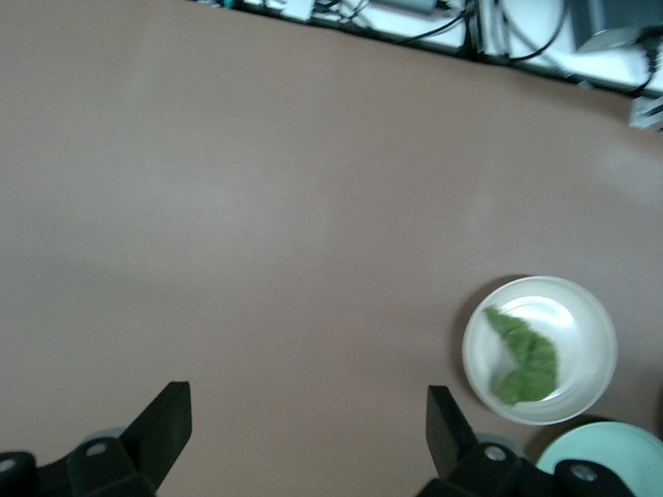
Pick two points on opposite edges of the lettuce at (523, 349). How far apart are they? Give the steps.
Actual span: about 11.0 cm
Edge pixels: (520, 319), (529, 401)
Span in the image = sqrt((529 - 520)^2 + (401 - 319)^2) = 82 px
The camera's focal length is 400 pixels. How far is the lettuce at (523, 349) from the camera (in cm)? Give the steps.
Distance = focal length * actual span / span in the image = 400 * 11.0 / 82 = 53.7 cm
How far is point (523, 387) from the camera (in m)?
0.532
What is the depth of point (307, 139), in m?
0.566
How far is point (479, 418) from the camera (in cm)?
55.6
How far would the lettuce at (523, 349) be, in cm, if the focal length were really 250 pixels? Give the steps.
Distance = focal length * actual span / span in the image = 250 * 11.0 / 82 = 33.5 cm
